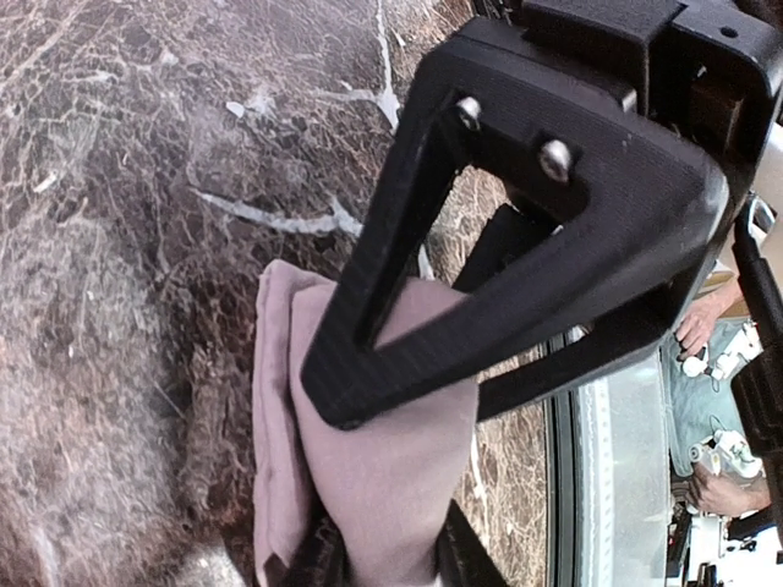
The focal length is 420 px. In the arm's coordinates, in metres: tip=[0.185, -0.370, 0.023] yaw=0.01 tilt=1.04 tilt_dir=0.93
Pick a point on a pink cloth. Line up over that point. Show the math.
Pink cloth: at (384, 477)
Going straight down, the gripper lands at: (353, 511)
Offset right in the picture ~ -0.019 m, after correcting for the viewing angle (in raw pixels, the point is right of the landing spot)
Offset up in the picture ~ 0.012 m
Picture right, in the arm's axes = (cos(yaw), sin(yaw)) = (cos(0.01), sin(0.01)) = (1.000, 0.010)
Picture up, in the arm's axes = (-sin(yaw), cos(yaw)) = (-0.010, 1.000)
Move = offset right * picture right + offset up * picture up = -0.019 * (1.000, 0.010) + 0.012 * (-0.010, 1.000) = (-0.019, 0.012) m
Goal = tip + move = (0.185, -0.370) + (-0.019, 0.012) = (0.166, -0.358) m
Distance to move = sqrt((-0.019)**2 + 0.012**2) = 0.022 m
Lined up to begin with (within 0.02 m)? 0.022 >= 0.02, so no
